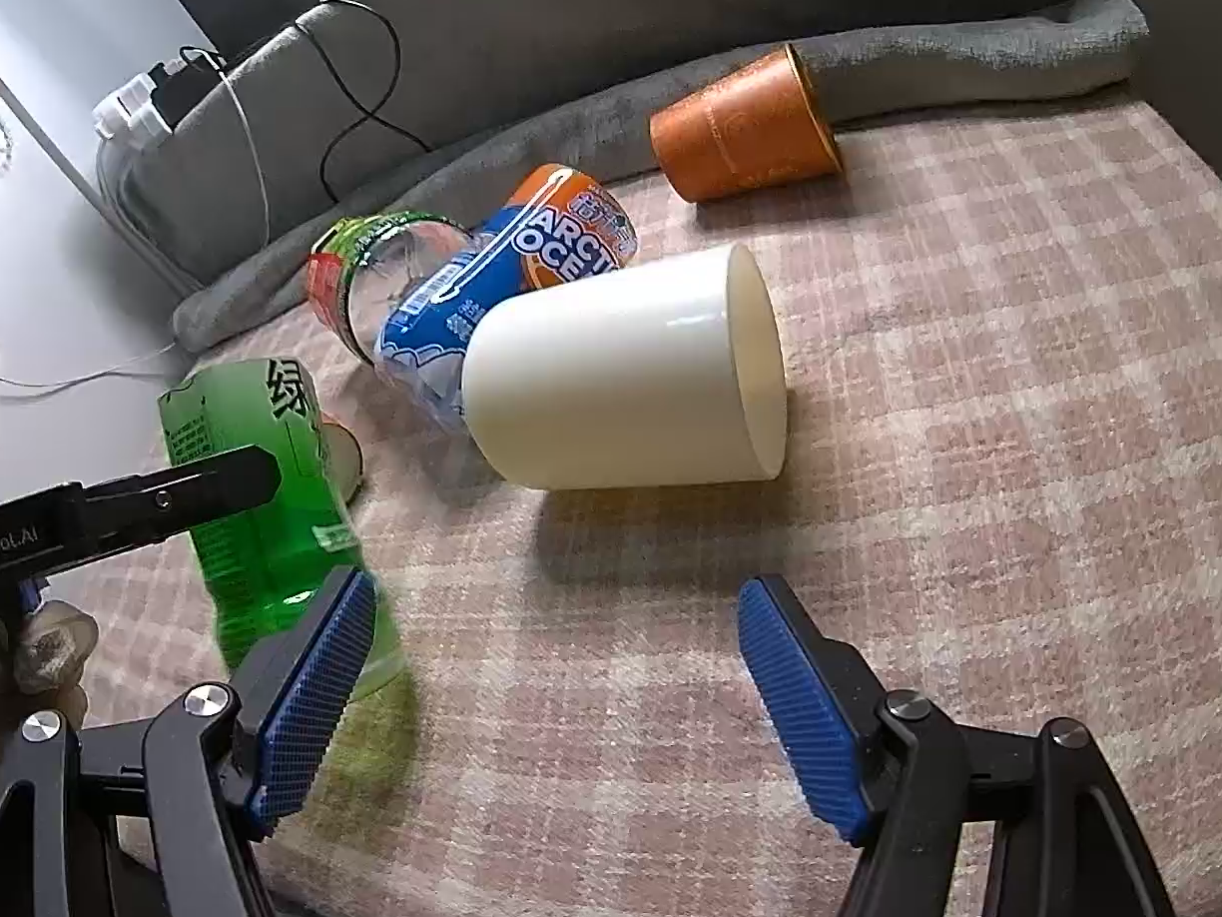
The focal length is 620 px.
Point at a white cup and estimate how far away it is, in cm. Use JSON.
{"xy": [644, 377], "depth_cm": 16.7}
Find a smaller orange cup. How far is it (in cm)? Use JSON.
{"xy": [755, 128], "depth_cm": 25.3}
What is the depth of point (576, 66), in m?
0.354
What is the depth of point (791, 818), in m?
0.127
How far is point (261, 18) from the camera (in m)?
0.829
